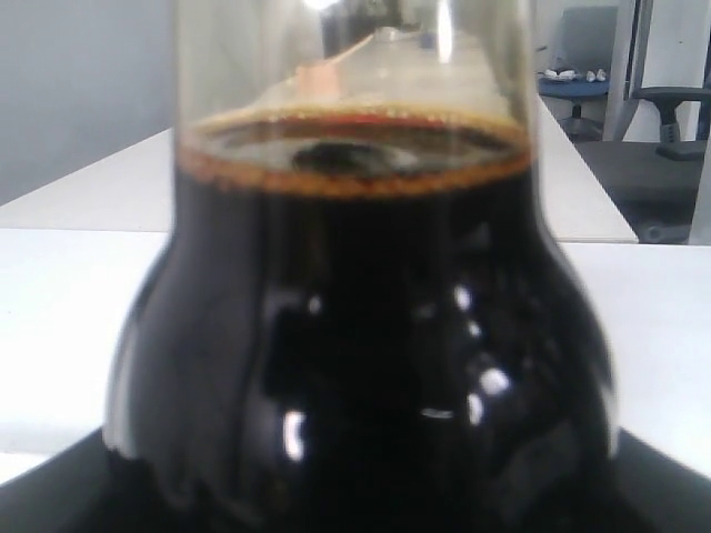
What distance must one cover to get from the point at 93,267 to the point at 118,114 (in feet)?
3.289

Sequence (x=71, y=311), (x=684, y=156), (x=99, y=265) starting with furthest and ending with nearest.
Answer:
(x=684, y=156)
(x=99, y=265)
(x=71, y=311)

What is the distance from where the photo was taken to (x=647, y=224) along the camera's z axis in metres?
1.588

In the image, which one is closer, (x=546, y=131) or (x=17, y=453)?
(x=17, y=453)

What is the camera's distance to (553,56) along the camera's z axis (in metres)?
2.722

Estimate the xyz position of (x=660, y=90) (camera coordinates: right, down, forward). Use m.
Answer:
(1.091, -0.539, 1.967)

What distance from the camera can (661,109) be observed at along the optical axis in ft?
6.619

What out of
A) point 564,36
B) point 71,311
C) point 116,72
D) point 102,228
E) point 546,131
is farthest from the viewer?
point 564,36

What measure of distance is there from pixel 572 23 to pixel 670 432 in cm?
279.4

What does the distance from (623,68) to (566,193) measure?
1840mm

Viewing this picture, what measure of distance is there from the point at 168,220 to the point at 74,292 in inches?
6.31

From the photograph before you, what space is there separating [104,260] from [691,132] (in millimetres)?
2179

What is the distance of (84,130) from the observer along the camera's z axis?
1253mm

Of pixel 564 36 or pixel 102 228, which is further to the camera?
pixel 564 36

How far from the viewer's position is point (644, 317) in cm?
35.7

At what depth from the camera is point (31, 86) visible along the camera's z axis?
3.629ft

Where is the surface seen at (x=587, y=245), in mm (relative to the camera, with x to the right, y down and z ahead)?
(197, 3, 465)

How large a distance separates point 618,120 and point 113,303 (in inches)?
86.53

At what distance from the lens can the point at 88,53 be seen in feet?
4.100

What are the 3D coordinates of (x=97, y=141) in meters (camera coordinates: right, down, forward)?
(-0.603, -0.236, 1.295)

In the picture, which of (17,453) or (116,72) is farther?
(116,72)

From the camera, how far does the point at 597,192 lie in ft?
1.917

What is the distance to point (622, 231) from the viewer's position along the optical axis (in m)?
0.487
